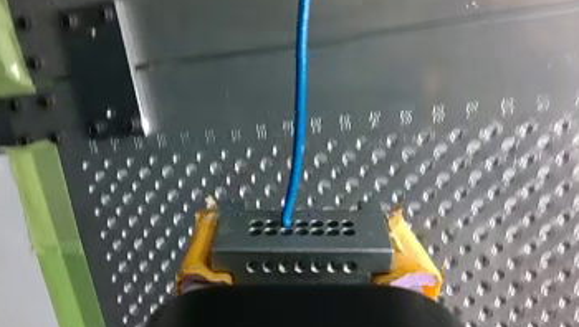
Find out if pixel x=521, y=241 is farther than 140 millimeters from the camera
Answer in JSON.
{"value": true}
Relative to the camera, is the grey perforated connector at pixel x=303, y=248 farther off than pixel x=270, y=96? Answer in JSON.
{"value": false}
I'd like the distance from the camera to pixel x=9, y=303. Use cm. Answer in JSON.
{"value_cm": 46.6}
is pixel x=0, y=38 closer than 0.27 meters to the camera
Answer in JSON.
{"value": false}
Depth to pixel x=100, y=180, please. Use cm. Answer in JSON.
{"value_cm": 39.8}
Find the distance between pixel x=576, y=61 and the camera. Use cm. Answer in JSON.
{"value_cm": 28.6}
